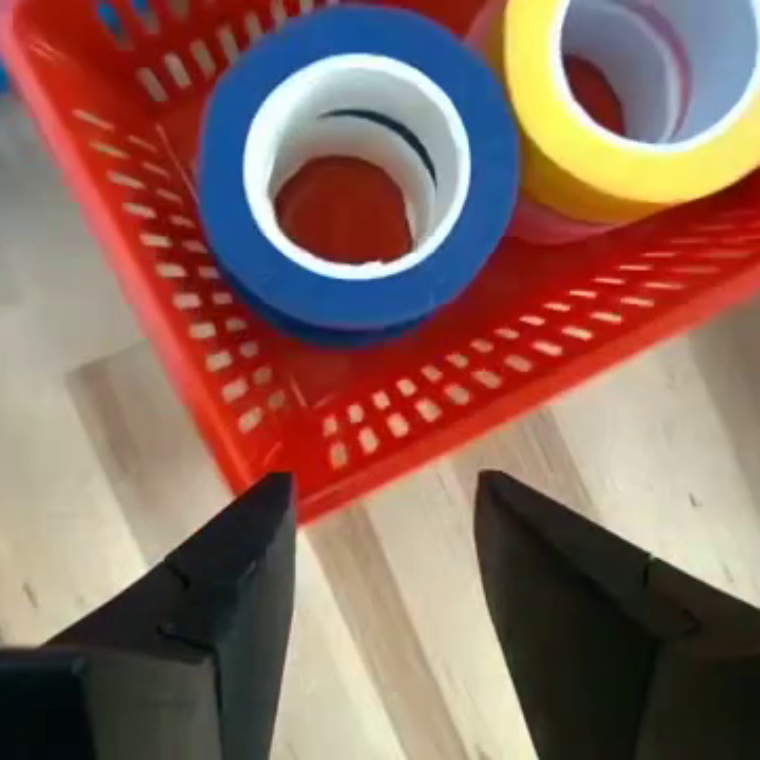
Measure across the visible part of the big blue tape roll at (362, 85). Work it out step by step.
Physical span ≈ 6.1 cm
Edge pixels: (199, 175), (518, 175)
Span in pixels = 518 - 199 = 319 px
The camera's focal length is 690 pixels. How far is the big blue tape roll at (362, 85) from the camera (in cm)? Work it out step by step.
Depth = focal length · physical span / span in pixels = 690 · 6.1 / 319 = 13.2 cm
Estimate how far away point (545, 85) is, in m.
0.129
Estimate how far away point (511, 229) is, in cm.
17.4
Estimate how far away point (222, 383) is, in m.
0.135
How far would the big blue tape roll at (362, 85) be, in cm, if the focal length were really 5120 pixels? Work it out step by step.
Depth = focal length · physical span / span in pixels = 5120 · 6.1 / 319 = 97.9 cm
